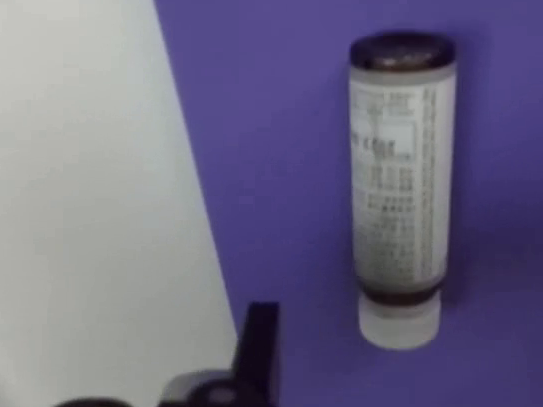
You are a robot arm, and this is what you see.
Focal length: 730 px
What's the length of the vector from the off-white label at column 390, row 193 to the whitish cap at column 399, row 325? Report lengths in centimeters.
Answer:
3.9 cm
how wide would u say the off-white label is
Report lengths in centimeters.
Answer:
2.3 cm
